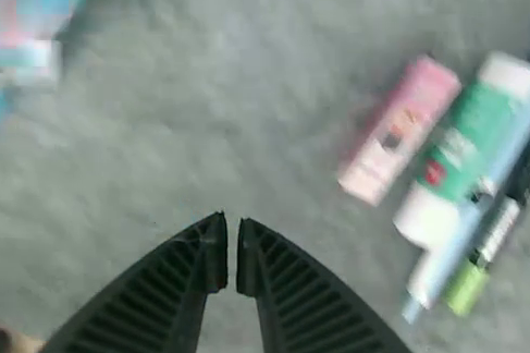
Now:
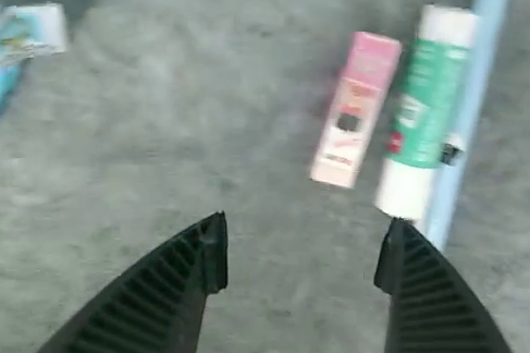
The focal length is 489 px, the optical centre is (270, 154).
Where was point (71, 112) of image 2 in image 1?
[120, 64]
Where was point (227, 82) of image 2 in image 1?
[283, 74]
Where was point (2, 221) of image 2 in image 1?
[18, 156]
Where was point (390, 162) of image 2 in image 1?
[417, 187]
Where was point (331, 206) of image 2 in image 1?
[346, 216]
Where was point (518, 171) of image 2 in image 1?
[524, 224]
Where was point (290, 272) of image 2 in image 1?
hidden
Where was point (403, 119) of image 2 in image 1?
[441, 151]
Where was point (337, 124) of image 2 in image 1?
[377, 140]
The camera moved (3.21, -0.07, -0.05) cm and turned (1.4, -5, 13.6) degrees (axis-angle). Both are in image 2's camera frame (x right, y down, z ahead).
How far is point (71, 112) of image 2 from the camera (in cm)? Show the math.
Match in image 1: (120, 64)
Lens distortion: small
Without the rotation = (120, 64) rotated by (-1.4, 5, -13.6) degrees = (151, 110)
Parallax in x = 151 - 71 = 80 px
Pixels from centre = 151 - 270 = -119 px
Depth = (focal length * move right - pixels from centre * move ahead) / parallax = (489 * 3.21 - (-119) * (-0.05)) / 80 = (1569.69 - 5.95) / 80 = 1563.74 / 80 = 19.5 cm
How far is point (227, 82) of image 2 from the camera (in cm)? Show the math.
Match in image 1: (283, 74)
Lens distortion: small
Without the rotation = (283, 74) rotated by (-1.4, 5, -13.6) degrees = (308, 80)
Parallax in x = 308 - 227 = 81 px
Pixels from centre = 308 - 270 = 38 px
Depth = (focal length * move right - pixels from centre * move ahead) / parallax = (489 * 3.21 - 38 * (-0.05)) / 81 = (1569.69 - (-1.9)) / 81 = 1571.59 / 81 = 19.4 cm
